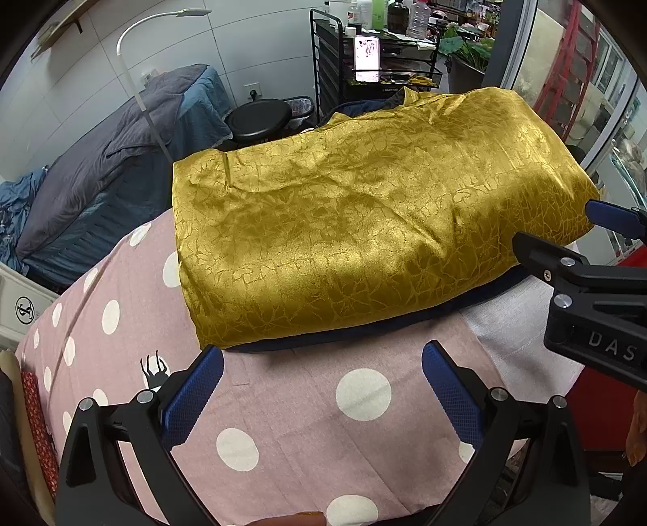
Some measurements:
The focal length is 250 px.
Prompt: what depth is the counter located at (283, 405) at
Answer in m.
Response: About 0.278m.

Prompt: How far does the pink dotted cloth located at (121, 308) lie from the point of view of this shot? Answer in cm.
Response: About 34.6cm.

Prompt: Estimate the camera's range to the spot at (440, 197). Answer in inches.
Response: About 7.3in.

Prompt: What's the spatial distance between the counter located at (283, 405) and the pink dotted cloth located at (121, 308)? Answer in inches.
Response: About 13.7in.

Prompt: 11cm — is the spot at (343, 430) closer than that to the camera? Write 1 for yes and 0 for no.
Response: 0

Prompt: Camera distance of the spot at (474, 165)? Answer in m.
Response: About 0.180m.

